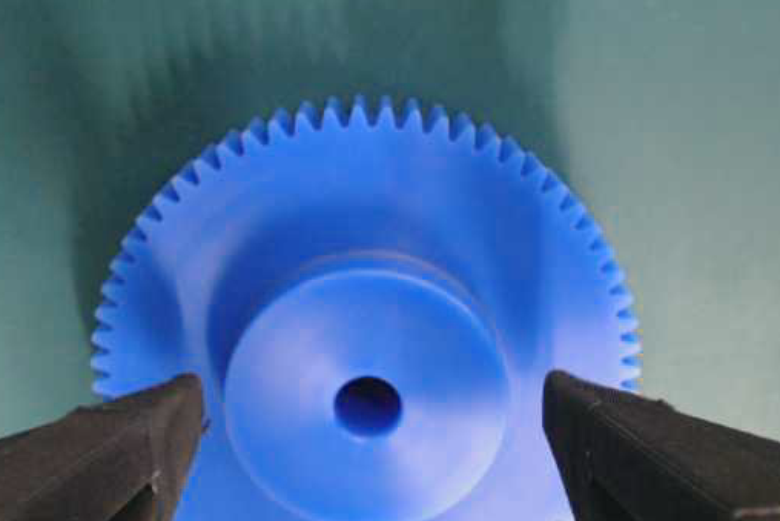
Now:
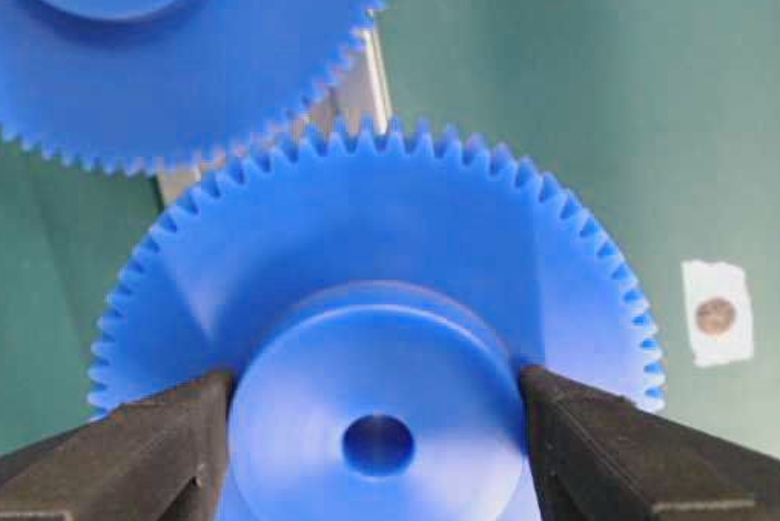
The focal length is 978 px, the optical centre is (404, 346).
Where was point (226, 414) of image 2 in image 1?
moved
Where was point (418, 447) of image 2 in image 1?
moved
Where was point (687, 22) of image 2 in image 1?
out of view
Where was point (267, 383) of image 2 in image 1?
moved
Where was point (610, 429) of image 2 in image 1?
on the gripper
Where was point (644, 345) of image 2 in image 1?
moved
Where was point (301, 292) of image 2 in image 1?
moved
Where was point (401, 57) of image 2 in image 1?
out of view
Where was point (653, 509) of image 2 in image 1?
on the gripper
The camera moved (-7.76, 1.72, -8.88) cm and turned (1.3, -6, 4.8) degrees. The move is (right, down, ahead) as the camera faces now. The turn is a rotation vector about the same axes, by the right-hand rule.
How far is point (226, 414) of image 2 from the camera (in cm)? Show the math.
Match in image 1: it moved, so can't triangulate
Depth ≈ 16.2 cm
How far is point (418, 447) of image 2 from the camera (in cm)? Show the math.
Match in image 1: it moved, so can't triangulate
Depth ≈ 15.8 cm
